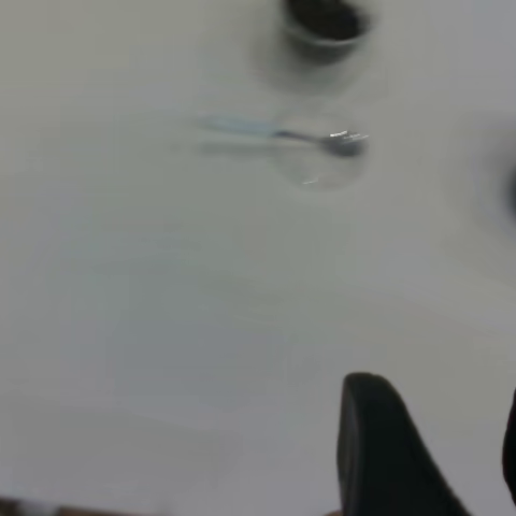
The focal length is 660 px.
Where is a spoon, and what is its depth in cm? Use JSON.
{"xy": [346, 144], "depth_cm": 59.1}
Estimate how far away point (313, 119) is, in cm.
59.9
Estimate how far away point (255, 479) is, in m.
0.48
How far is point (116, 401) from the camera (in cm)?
48.7
